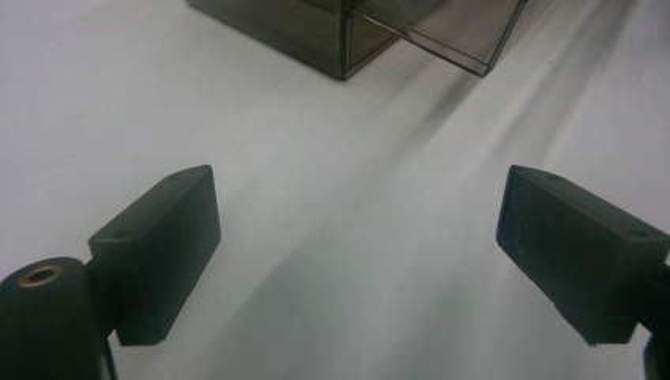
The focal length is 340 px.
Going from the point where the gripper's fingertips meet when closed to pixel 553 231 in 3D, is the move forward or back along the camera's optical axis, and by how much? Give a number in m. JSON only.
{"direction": "back", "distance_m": 0.041}

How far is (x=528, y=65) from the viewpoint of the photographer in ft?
0.606

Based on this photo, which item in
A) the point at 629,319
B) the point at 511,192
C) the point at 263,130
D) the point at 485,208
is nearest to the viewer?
the point at 629,319

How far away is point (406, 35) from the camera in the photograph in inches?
5.49

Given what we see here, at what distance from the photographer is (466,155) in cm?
14.7

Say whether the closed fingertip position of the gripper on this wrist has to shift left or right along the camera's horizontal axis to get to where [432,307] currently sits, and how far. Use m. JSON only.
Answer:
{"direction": "right", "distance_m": 0.021}

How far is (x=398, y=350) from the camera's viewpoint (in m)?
0.101

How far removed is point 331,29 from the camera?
15.3 centimetres

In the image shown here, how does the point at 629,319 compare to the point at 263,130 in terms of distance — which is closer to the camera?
the point at 629,319

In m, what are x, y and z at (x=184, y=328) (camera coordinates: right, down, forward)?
(-0.046, 0.042, 0.105)

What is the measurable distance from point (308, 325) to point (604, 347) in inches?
3.51

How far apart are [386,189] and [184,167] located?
0.084 meters

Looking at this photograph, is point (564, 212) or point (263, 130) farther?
point (263, 130)

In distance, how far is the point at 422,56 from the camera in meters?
0.189

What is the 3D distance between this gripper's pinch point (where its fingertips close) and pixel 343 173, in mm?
32

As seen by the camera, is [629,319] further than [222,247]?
No

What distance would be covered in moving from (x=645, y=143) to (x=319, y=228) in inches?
5.88

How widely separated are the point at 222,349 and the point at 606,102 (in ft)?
0.658

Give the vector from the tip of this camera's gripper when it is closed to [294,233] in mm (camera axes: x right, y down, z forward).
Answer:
(-25, 14, 13)

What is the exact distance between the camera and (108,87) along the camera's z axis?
0.573 ft

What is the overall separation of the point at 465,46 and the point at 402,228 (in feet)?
0.232

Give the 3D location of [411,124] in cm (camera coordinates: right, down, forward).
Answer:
(3.5, -3.0, 15.8)

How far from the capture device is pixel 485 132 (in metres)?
0.155

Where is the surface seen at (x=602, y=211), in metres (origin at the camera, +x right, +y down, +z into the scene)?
(0.051, 0.004, 0.064)

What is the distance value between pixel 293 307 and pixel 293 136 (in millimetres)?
76

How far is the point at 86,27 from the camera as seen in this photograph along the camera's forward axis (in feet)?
0.690

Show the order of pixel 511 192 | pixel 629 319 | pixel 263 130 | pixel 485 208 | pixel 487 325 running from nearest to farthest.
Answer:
pixel 629 319
pixel 511 192
pixel 487 325
pixel 485 208
pixel 263 130
